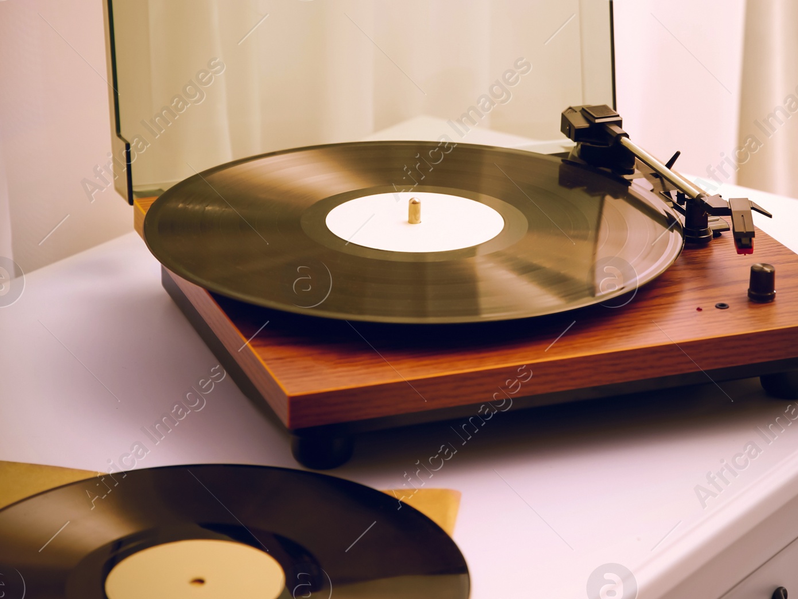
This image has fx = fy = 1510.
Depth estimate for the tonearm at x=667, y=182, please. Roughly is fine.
95cm
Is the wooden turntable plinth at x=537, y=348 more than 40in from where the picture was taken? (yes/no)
No
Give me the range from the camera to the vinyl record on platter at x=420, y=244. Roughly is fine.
89cm
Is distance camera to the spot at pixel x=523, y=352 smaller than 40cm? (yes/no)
No
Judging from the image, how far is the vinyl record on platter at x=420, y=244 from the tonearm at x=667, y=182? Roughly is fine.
17cm
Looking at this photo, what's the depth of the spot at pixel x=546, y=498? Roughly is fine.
77cm
